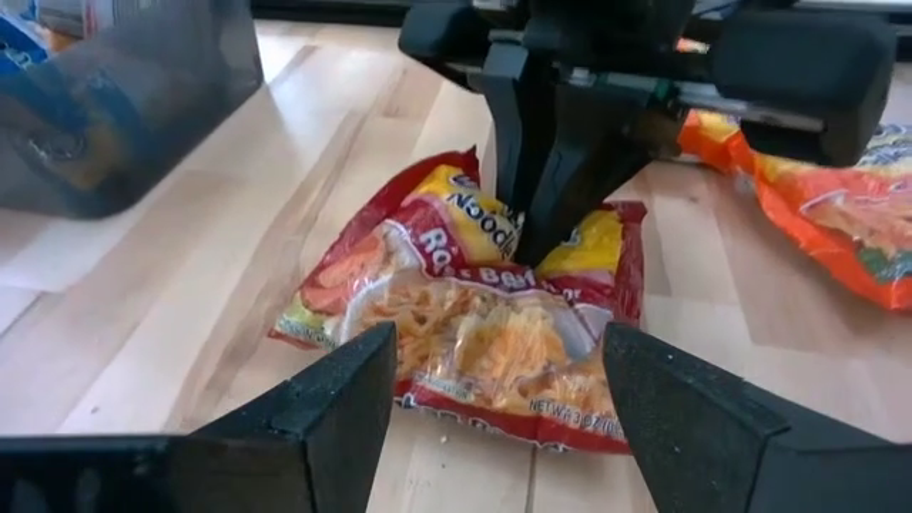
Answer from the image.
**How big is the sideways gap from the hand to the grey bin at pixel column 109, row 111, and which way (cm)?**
18.9 centimeters left to line up with the grey bin at pixel column 109, row 111.

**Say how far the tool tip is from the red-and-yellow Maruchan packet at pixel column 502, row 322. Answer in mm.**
About 52 millimeters from the red-and-yellow Maruchan packet at pixel column 502, row 322.

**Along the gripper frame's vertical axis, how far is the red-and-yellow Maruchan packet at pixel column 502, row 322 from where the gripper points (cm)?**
The up/down move of the end effector in its own frame that lines it up with the red-and-yellow Maruchan packet at pixel column 502, row 322 is 2.0 centimeters down.

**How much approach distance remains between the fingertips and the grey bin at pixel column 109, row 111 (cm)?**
Around 14.7 centimeters forward.

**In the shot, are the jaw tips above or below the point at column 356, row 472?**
In the shot, the jaw tips are above the point at column 356, row 472.

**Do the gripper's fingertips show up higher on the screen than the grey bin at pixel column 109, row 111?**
No.

